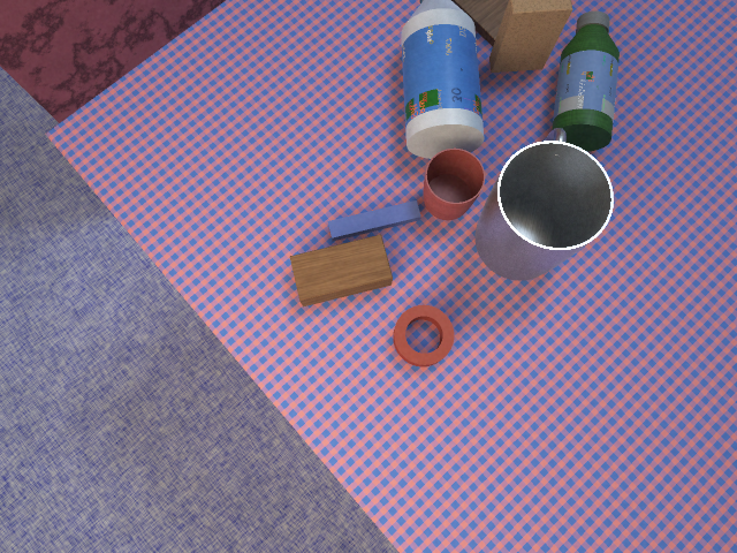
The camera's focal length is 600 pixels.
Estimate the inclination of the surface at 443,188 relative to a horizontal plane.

0 deg

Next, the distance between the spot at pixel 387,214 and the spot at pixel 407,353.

0.128 meters

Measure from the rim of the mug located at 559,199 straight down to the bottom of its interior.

0.108 meters

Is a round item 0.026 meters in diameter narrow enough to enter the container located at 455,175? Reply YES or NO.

YES

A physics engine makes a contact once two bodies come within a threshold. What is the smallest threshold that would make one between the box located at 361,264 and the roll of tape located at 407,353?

0.028 meters

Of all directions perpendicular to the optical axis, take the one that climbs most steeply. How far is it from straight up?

77 deg

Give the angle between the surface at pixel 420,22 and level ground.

34 deg

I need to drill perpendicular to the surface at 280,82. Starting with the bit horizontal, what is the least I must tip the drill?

90 deg

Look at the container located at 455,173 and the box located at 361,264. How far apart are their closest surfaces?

0.052 meters

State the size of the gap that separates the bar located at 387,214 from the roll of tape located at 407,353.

0.080 meters

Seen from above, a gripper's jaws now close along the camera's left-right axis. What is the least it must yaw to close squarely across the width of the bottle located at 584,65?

9 deg

